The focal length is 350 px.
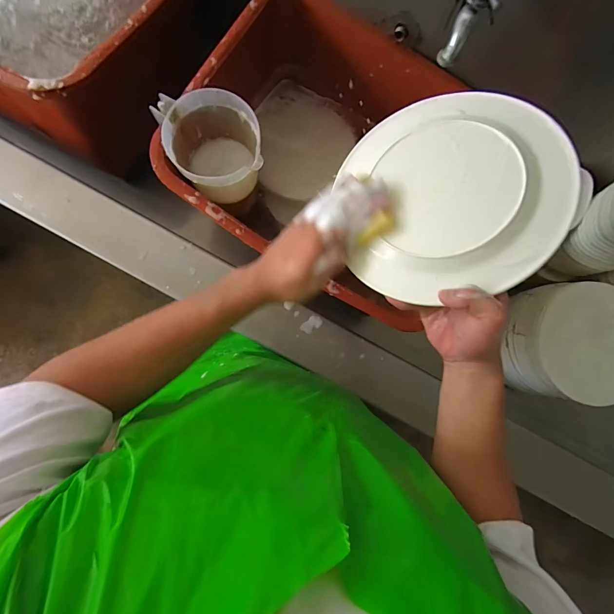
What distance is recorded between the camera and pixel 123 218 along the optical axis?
632 millimetres

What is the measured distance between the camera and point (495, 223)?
1.098 ft

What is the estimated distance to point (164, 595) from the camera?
15.2 centimetres

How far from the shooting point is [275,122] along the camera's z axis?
753mm

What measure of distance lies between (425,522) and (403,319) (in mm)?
356

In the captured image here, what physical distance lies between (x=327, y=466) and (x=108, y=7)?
30.73 inches

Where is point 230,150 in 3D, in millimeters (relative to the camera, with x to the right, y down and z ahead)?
(-142, -291, 654)

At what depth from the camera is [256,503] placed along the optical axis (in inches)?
7.83

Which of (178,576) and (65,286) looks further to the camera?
(65,286)

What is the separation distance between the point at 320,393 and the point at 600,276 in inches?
28.39

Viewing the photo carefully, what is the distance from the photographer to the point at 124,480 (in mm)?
196

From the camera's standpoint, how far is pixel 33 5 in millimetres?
570

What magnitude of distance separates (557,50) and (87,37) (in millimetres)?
767

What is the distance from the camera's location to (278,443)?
25.4 cm

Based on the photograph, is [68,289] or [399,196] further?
[68,289]

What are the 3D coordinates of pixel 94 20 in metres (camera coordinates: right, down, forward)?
(-0.353, -0.477, 0.583)

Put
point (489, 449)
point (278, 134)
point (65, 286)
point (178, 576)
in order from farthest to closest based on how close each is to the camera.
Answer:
1. point (65, 286)
2. point (278, 134)
3. point (489, 449)
4. point (178, 576)

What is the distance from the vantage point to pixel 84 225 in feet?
2.088

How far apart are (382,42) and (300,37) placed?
0.655ft

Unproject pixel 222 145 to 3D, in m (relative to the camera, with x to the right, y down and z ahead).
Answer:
(-0.157, -0.298, 0.650)

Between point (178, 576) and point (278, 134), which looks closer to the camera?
point (178, 576)

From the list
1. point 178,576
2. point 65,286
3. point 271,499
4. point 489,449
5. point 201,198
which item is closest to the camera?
point 178,576

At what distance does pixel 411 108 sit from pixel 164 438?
42.0 centimetres
